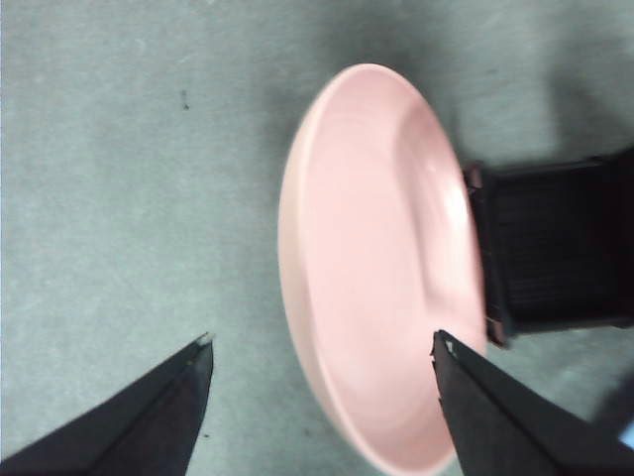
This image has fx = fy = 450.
- Does the TCP fall short of the pink plate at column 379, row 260 after 6 centimeters along its heading? Write 1 for yes and 0 for no.
- 1
- Which way should the end effector shift to line up with the pink plate, left or right?
- Right
